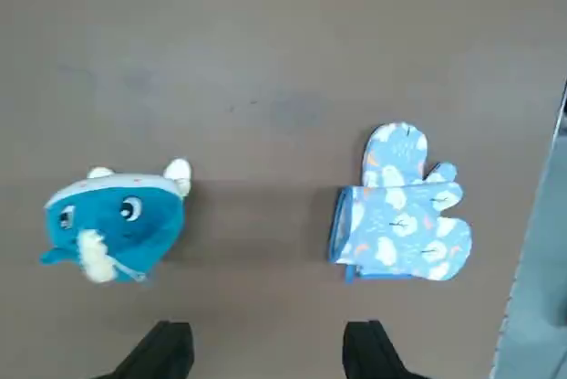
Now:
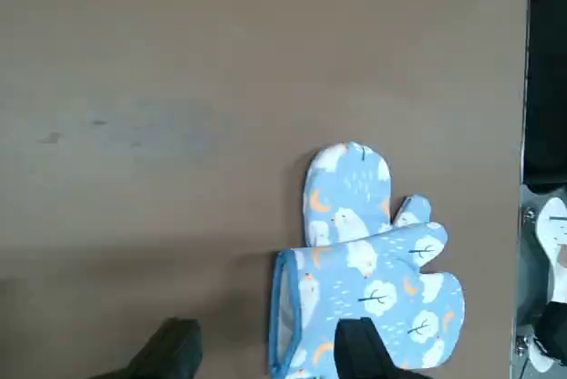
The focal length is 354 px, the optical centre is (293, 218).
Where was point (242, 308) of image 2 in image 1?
[317, 218]
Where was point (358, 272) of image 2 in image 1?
[392, 207]
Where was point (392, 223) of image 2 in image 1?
[424, 179]
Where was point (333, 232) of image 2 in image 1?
[380, 179]
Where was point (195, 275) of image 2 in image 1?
[293, 194]
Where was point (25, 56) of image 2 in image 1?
[223, 67]
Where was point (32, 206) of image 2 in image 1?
[218, 147]
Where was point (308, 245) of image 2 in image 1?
[363, 185]
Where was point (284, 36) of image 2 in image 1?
[366, 48]
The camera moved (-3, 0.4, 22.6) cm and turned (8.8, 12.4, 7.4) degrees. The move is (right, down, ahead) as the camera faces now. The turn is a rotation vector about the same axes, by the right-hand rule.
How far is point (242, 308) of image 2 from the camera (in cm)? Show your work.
Same point in image 1: (317, 218)
Lens distortion: small
Without the rotation = (317, 218) rotated by (-8.8, -12.4, -7.4) degrees = (243, 275)
Disparity in y = 275 - 308 = -33 px
Pixels from centre = 275 - 218 = 57 px
Depth = (focal length · move down - pixels from centre · move ahead) / disparity = (354 · 0.4 - 57 · 22.6) / (-33) = (141.6 - 1288.2) / (-33) = -1146.6 / (-33) = 34.7 cm
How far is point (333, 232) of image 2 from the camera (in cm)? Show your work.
Same point in image 1: (380, 179)
Lens distortion: small
Without the rotation = (380, 179) rotated by (-8.8, -12.4, -7.4) degrees = (299, 228)
Disparity in x = 299 - 333 = -34 px
Pixels from centre = 299 - 293 = 6 px
Depth = (focal length · move right - pixels from centre · move ahead) / disparity = (354 · (-3) - 6 · 22.6) / (-34) = (-1062 - 135.6) / (-34) = -1197.6 / (-34) = 35.2 cm
